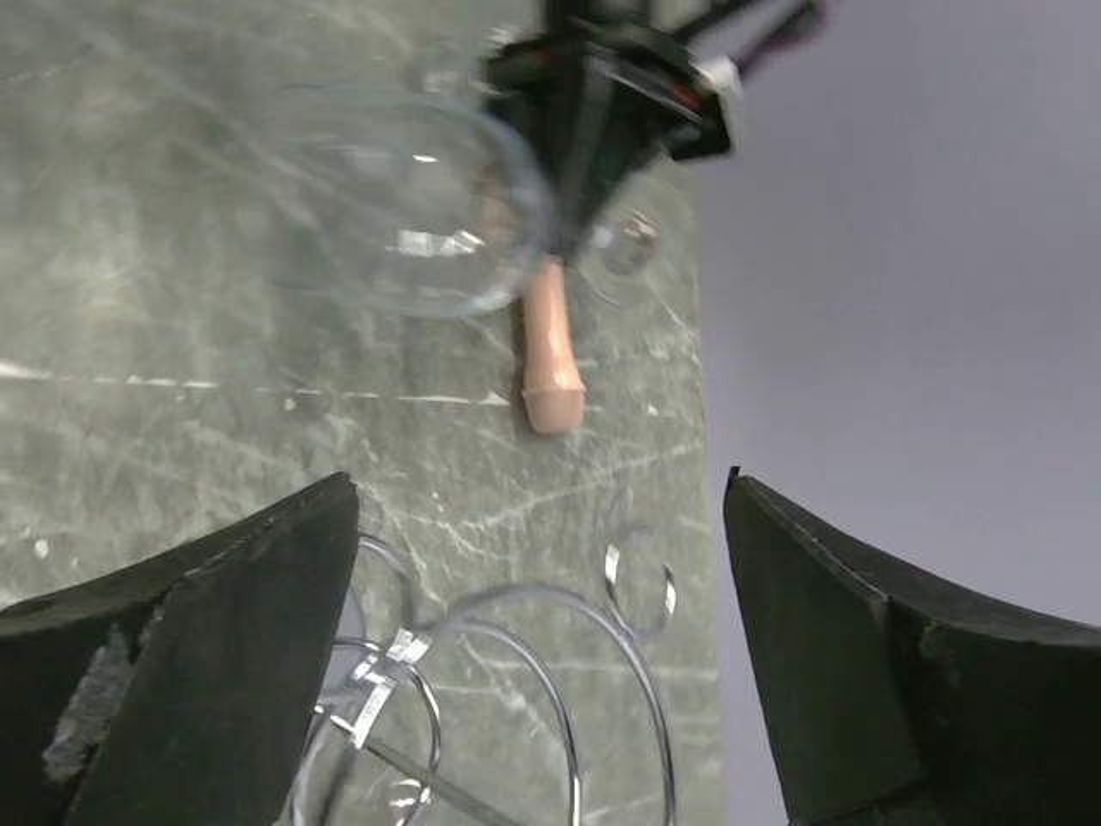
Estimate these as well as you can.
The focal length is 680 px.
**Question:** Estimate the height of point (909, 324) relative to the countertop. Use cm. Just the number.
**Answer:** 21.0

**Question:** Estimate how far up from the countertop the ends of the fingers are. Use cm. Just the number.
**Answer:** 30.3

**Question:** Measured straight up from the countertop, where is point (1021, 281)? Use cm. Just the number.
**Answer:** 29.7

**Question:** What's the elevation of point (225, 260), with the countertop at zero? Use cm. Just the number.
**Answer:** 0.0

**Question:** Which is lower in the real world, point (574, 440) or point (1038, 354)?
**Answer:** point (574, 440)

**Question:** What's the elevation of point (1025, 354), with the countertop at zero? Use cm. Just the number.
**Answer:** 29.5

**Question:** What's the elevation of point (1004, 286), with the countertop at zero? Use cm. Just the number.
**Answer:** 28.5

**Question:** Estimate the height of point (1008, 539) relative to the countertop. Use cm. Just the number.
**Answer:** 27.2

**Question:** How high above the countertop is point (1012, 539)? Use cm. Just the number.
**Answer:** 27.5

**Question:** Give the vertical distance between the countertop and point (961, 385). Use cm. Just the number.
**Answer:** 24.7

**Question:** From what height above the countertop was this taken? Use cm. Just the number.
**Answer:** 41.5

